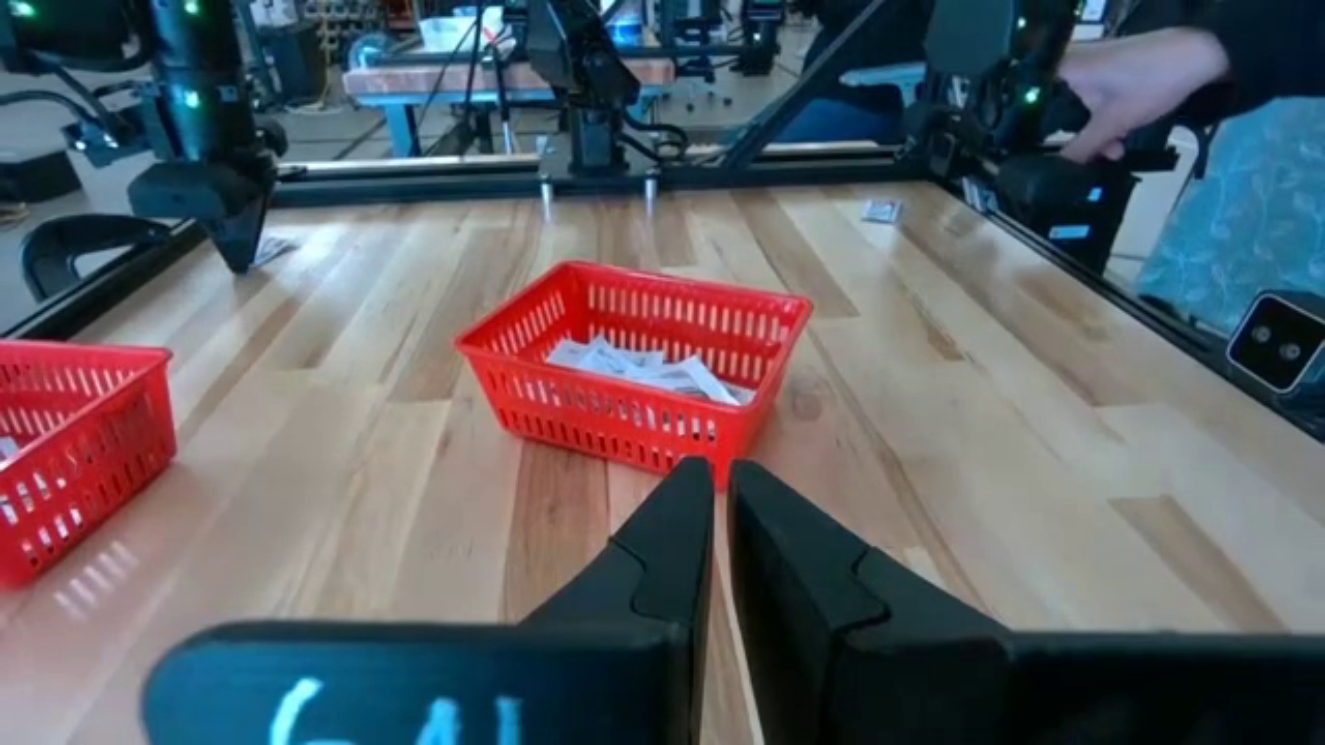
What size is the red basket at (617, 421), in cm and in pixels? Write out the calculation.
True span ≈ 15.4 cm
Opposite edges: (468, 331), (775, 394)
Span in the image = √((775 - 468)² + (394 - 331)²) = 313 px
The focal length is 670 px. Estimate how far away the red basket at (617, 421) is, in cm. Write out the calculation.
Depth = focal length · true span / span in the image = 670 · 15.4 / 313 = 33.0 cm
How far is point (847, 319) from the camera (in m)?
0.459
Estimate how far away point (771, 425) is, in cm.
35.6
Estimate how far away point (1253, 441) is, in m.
0.337
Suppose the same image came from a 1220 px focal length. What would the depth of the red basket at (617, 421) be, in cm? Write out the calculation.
Depth = focal length · true span / span in the image = 1220 · 15.4 / 313 = 60.0 cm
